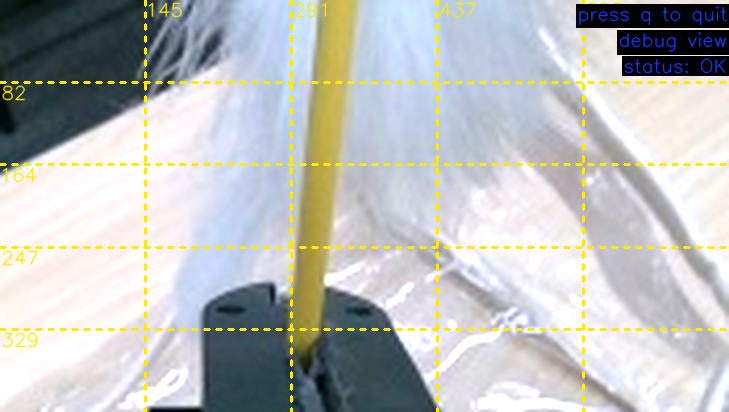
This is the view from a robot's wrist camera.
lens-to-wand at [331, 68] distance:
89 millimetres
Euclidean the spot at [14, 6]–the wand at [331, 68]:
1707 millimetres
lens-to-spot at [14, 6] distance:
1630 millimetres
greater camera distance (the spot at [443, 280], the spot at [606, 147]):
The spot at [443, 280]
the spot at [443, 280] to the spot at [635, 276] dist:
178 millimetres
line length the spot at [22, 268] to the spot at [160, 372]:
99 millimetres
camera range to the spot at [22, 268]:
431 millimetres
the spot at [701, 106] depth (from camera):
550 millimetres
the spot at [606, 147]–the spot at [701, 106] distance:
336 millimetres
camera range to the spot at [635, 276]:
268 millimetres
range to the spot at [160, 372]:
392 millimetres
